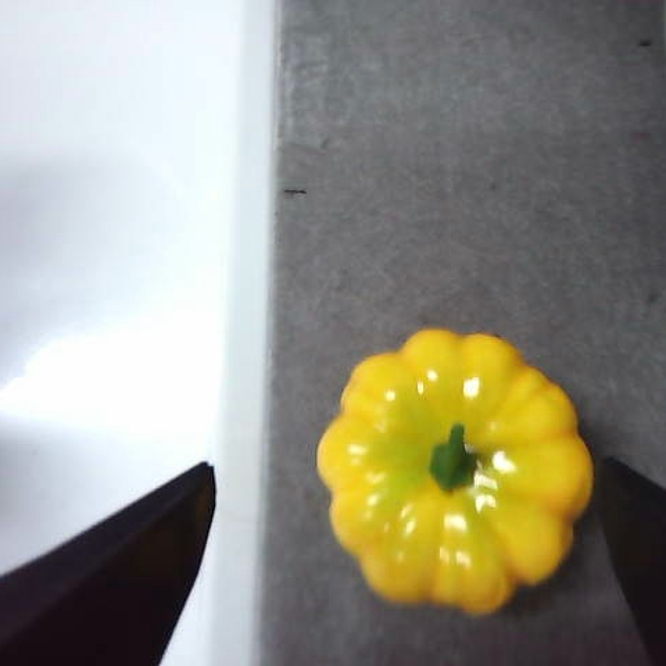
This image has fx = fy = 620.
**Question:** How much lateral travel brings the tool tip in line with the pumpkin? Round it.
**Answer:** Right: 1cm

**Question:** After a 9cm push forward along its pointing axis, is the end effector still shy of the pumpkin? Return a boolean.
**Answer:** False

